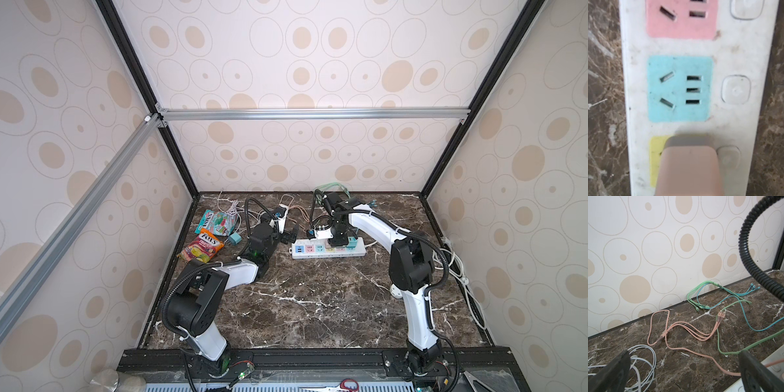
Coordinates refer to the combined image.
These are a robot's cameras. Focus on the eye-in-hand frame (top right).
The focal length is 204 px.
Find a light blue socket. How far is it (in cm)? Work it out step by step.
Location: (681, 89)
Opposite edges: (680, 56), (680, 121)
Size in pixels = 121 - 56 = 65 px
True size ~ 3.4 cm
Depth = focal length * true size / size in pixels = 204 * 3.4 / 65 = 10.7 cm
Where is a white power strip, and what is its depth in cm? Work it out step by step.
Location: (745, 47)
Opposite edges: (623, 73), (766, 73)
Size in pixels = 766 - 623 = 143 px
True size ~ 7.6 cm
Depth = focal length * true size / size in pixels = 204 * 7.6 / 143 = 10.8 cm
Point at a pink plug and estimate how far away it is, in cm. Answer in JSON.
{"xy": [690, 192], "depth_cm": 7.2}
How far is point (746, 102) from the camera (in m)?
0.116
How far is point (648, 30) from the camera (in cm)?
9.6
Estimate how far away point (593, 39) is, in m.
0.121
